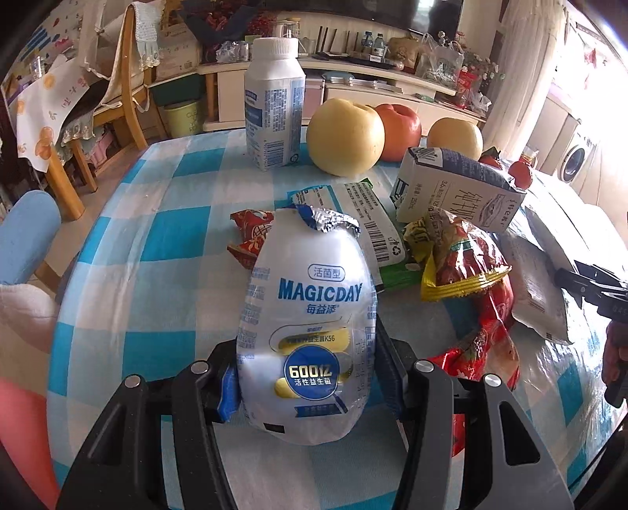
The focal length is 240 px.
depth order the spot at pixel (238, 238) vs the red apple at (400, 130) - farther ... red apple at (400, 130)
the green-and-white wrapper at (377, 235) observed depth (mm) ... 146
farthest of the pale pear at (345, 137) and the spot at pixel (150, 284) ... pale pear at (345, 137)
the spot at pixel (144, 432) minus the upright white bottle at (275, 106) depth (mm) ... -135
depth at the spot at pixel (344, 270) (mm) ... 85
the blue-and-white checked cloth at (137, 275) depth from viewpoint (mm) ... 143
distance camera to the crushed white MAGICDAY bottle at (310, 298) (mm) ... 81
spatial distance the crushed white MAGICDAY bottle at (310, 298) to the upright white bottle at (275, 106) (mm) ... 177
